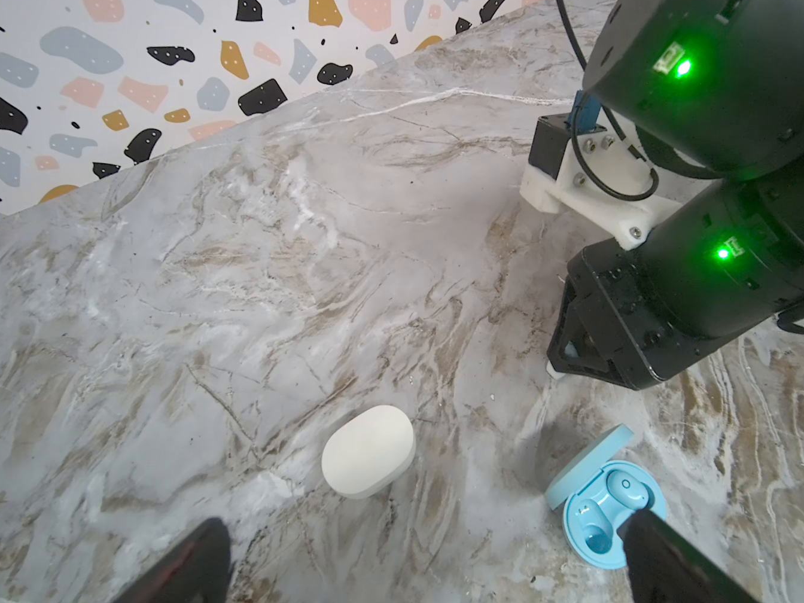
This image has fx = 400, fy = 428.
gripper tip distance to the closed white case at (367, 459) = 15.3 centimeters
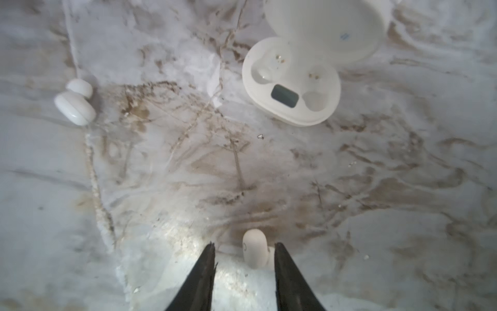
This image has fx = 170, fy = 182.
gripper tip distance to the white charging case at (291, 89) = 9.0 centimeters
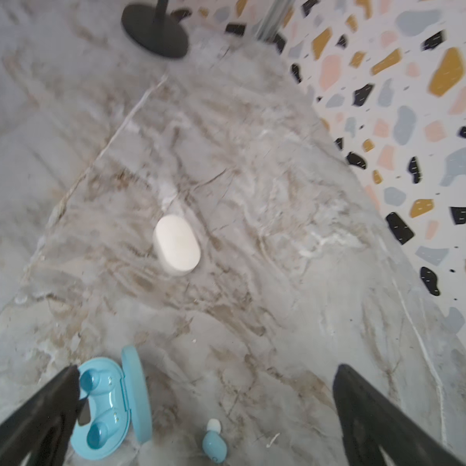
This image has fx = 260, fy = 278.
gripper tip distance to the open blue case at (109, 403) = 13.7 centimeters
